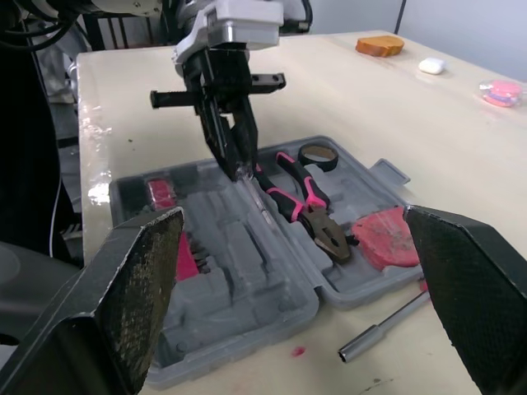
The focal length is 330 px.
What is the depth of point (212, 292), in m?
0.221
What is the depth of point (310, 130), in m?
0.449
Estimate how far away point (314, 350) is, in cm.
21.0
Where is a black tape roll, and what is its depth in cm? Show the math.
Pixel: (310, 151)
Endpoints: (299, 150), (337, 162)
Size in the image = √((337 − 299)² + (162 − 150)²) = 40 px
True size ≈ 4.4 cm
Distance from the camera = focal length × true size / size in the image = 330 × 4.4 / 40 = 36.3 cm
